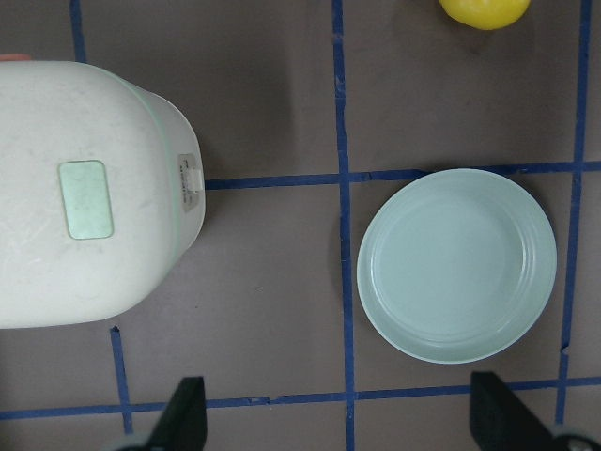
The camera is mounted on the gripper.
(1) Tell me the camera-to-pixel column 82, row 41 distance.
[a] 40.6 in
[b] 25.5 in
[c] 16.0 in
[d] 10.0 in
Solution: c
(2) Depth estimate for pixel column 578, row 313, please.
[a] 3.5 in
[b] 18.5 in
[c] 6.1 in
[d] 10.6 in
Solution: b
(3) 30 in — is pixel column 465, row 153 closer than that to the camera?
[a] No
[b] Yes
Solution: b
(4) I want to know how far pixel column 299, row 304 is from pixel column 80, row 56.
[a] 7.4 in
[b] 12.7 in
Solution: b
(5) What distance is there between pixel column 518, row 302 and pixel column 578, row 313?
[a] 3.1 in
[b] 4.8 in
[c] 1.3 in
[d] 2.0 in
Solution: a
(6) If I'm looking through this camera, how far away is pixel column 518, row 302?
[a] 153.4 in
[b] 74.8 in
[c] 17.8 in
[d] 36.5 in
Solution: c
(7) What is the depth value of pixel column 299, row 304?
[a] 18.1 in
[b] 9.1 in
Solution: a
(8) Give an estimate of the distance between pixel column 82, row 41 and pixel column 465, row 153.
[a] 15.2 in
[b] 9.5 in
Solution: a
